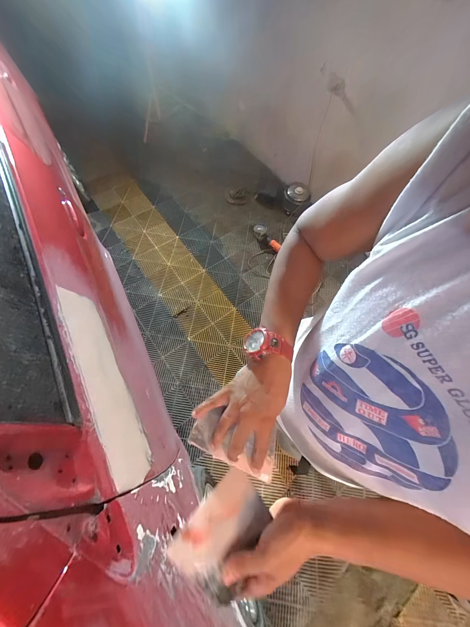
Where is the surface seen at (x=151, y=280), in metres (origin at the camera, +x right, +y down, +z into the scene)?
(-0.622, -0.247, 1.660)

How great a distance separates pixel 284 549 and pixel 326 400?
18.6 cm

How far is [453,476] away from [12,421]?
1.781 ft

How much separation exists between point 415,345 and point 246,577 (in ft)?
1.151

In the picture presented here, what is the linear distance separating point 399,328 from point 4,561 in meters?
0.502

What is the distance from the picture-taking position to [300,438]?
1.342ft

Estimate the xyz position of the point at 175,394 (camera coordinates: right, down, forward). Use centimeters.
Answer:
(-35.1, 47.9, 132.4)

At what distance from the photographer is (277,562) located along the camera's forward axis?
0.273 m

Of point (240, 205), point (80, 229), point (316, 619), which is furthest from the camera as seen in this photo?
point (240, 205)

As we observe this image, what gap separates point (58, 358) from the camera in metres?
0.463

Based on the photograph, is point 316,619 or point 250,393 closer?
point 250,393

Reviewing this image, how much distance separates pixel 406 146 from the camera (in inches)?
8.00

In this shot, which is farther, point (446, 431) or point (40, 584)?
point (40, 584)

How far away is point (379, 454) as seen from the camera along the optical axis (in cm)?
26.8

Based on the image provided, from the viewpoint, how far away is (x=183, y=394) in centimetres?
133.1

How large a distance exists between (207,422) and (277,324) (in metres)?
0.200

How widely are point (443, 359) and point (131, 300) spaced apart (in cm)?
162.6

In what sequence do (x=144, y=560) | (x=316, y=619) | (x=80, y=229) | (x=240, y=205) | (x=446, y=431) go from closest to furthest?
(x=446, y=431)
(x=144, y=560)
(x=80, y=229)
(x=316, y=619)
(x=240, y=205)

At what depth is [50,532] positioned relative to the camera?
0.300 metres

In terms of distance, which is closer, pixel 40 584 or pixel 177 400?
pixel 40 584

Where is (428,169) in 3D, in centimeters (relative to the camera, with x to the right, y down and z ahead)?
(15.6, -11.6, 18.0)

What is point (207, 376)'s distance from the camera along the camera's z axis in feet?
4.595

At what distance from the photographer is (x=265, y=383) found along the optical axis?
12.75 inches
